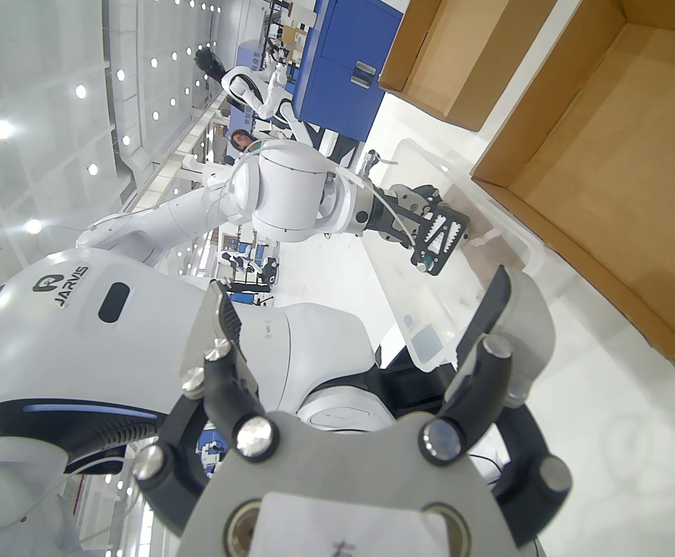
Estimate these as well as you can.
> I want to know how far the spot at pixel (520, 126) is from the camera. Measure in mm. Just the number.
274
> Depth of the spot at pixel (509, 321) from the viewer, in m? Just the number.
0.080
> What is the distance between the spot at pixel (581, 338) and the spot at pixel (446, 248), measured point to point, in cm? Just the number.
16.0
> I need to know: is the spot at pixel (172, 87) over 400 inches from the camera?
No.
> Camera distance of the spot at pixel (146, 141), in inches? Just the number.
174.2
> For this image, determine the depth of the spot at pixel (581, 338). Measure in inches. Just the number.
9.7
